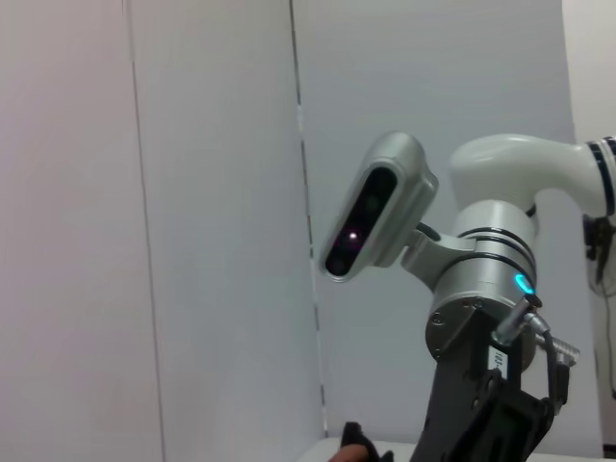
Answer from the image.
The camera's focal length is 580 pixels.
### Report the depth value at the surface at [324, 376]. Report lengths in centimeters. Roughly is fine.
98

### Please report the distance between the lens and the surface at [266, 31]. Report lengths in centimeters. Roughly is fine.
89

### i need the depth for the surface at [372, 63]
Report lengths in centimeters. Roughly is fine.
94

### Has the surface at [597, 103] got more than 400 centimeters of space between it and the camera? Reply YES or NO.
NO.

